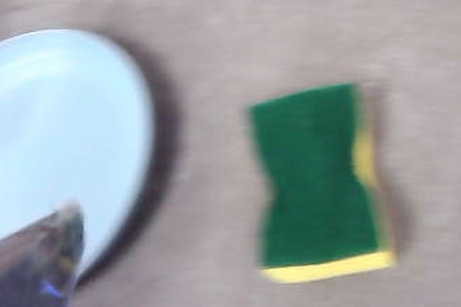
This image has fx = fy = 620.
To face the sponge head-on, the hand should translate 0.01 m right and 0.11 m down.
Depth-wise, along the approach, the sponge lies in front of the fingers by 0.17 m.
